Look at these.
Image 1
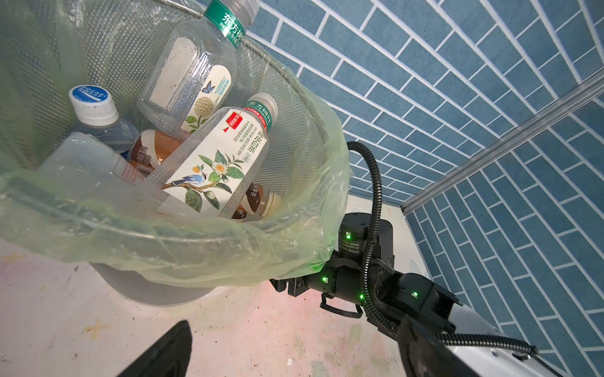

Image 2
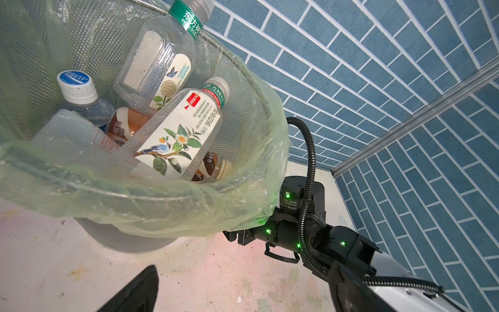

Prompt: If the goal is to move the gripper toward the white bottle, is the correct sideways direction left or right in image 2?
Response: Left

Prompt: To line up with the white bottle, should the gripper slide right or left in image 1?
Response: Left

